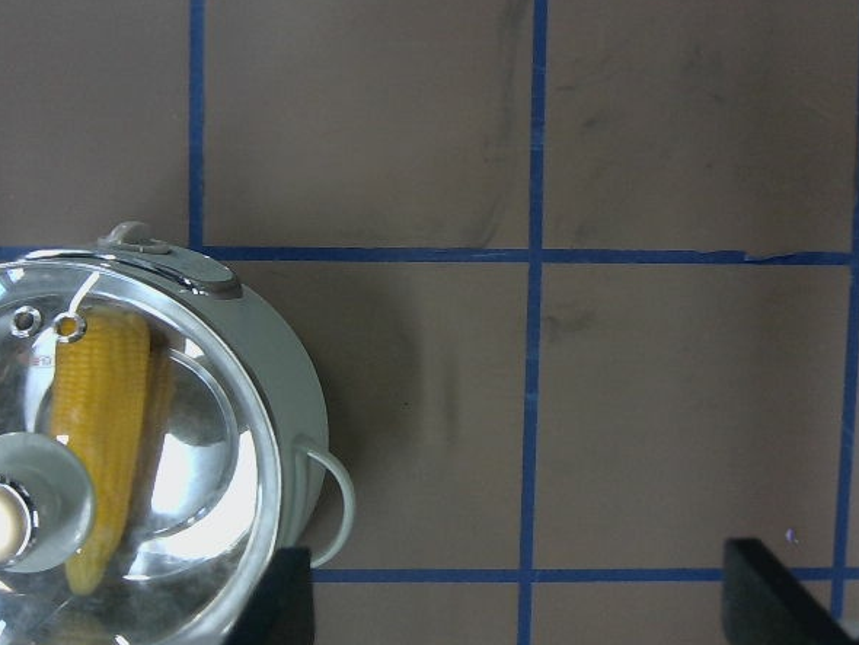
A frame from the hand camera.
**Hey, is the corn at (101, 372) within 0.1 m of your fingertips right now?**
no

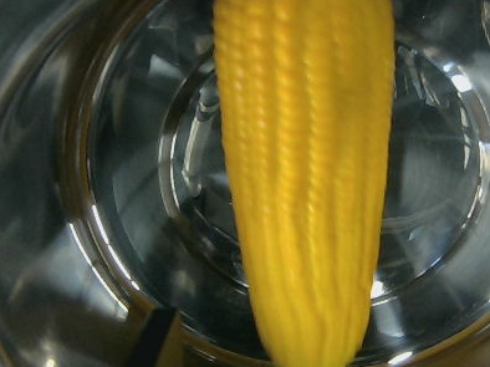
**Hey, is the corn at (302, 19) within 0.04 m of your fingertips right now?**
no

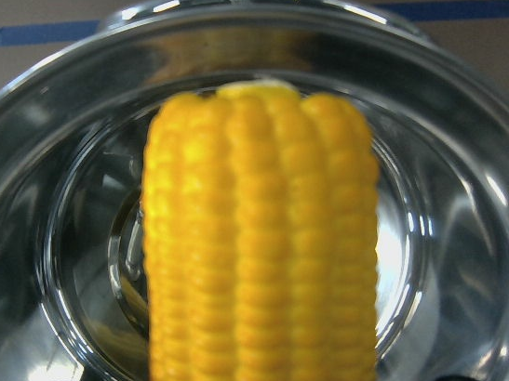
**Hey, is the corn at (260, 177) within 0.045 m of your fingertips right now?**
no

